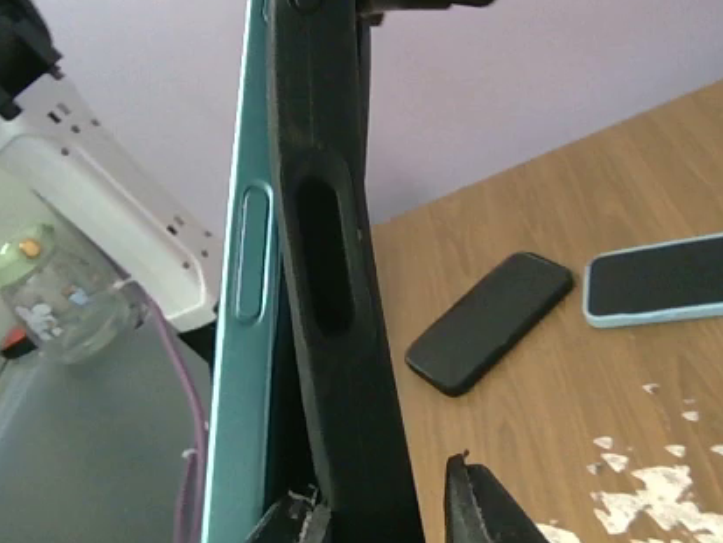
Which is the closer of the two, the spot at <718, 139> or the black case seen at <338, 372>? Going with the black case seen at <338, 372>.
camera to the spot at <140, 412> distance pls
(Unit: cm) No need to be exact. The spot at <140, 412> sits about 74 centimetres away.
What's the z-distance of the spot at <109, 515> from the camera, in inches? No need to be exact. 25 inches from the camera.
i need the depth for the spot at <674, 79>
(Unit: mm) The camera is 748 millimetres from the spot at <674, 79>.
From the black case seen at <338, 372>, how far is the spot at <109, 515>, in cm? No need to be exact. roughly 63 centimetres
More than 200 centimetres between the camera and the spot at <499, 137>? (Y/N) N.
